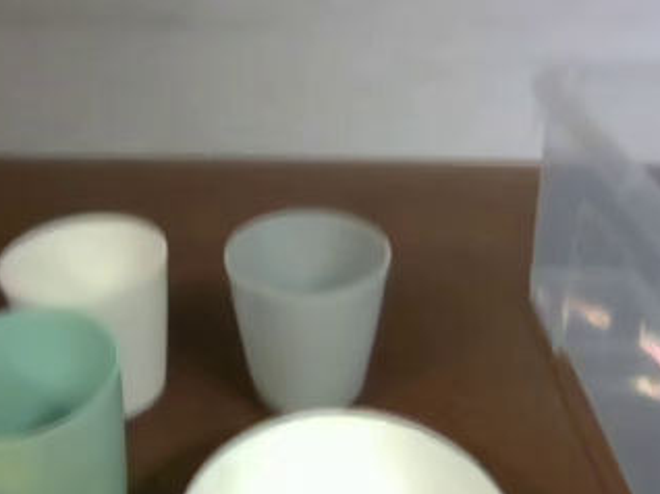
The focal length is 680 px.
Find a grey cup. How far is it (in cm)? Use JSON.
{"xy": [308, 254], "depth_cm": 35.4}
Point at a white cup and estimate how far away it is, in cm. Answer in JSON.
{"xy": [86, 262], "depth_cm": 35.2}
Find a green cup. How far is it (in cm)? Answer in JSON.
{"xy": [17, 409], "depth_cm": 29.8}
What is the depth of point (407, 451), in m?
0.273
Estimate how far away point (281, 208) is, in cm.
53.6
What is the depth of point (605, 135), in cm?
28.9
